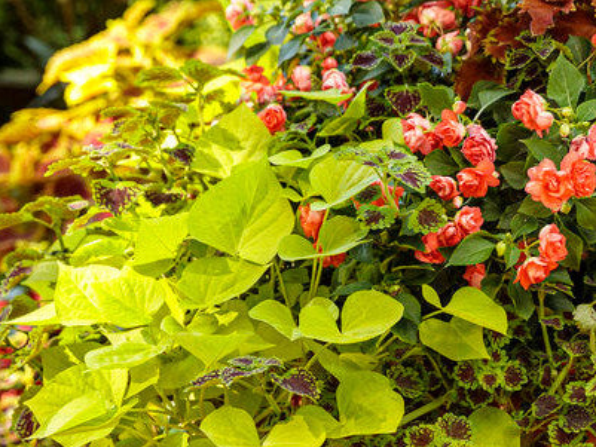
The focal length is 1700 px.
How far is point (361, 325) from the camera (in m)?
1.401
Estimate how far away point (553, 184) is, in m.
1.408
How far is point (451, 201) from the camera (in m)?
1.477
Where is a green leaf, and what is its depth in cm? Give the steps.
Pixel: (277, 440)
Opposite edges: (205, 434), (333, 432)
Size in pixels = √((333 - 205)² + (434 - 432)²) = 128 px
Actual size ≈ 10.3 cm
Distance = focal length · actual size / size in pixels = 1700 · 10.3 / 128 = 136.8 cm
